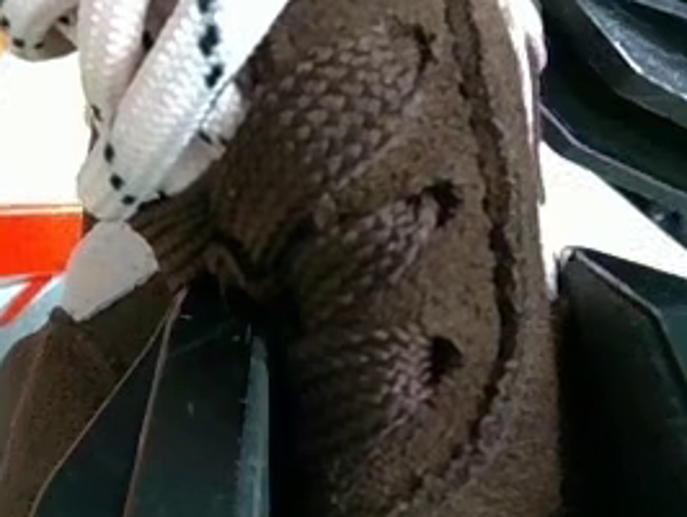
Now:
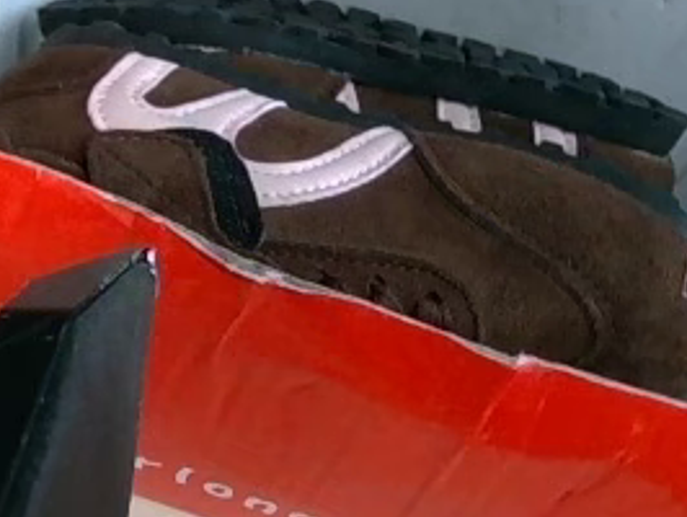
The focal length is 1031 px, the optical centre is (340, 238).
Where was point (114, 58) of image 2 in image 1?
moved
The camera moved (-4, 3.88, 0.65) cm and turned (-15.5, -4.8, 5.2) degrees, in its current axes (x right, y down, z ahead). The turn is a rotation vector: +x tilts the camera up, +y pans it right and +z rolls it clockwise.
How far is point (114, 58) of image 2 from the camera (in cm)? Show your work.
Match in image 1: it moved, so can't triangulate
Estimated depth ~ 21.1 cm
